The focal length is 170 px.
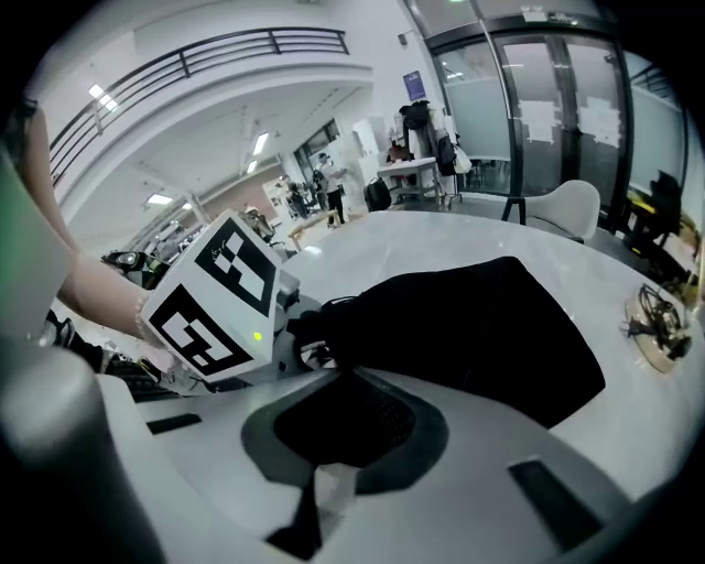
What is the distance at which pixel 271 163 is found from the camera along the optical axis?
3831 millimetres

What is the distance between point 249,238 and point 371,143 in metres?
3.461

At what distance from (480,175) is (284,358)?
3.432m

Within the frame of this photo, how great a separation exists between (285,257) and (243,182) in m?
4.818

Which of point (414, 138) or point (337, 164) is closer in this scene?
point (414, 138)

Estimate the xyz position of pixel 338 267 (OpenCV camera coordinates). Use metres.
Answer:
(-0.032, -0.049, 0.406)

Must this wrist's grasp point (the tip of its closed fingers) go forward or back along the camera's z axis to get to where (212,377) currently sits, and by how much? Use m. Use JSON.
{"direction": "back", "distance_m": 0.024}

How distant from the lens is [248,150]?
9.732ft

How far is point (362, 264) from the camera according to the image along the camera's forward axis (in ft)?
1.241

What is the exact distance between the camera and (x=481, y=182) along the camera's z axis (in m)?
2.070

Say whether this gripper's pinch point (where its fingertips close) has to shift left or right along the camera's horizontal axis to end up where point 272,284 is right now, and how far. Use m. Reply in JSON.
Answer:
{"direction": "left", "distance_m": 0.051}

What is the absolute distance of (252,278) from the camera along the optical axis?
10.0cm

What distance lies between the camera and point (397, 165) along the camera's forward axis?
182.6 cm

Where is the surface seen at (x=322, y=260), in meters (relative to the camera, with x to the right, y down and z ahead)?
(-0.083, -0.074, 0.460)

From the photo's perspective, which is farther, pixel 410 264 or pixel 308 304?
pixel 410 264

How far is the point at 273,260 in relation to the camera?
5.04 inches

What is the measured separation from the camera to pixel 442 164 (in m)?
1.805

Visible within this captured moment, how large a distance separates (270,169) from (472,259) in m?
5.533

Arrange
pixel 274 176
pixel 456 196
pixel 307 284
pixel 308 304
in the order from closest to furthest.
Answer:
pixel 308 304
pixel 307 284
pixel 456 196
pixel 274 176

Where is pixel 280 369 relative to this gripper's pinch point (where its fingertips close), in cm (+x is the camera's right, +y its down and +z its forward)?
(-5.0, 1.3, 1.4)

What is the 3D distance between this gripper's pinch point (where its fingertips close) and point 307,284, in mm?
308

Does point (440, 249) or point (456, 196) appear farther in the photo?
point (456, 196)

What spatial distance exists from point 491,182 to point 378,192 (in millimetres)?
1954

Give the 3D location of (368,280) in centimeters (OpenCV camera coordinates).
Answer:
(3.3, -1.3, 33.0)

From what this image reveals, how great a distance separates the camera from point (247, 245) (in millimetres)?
106

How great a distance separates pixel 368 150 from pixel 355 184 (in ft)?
2.638

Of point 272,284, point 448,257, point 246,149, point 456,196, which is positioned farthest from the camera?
point 246,149
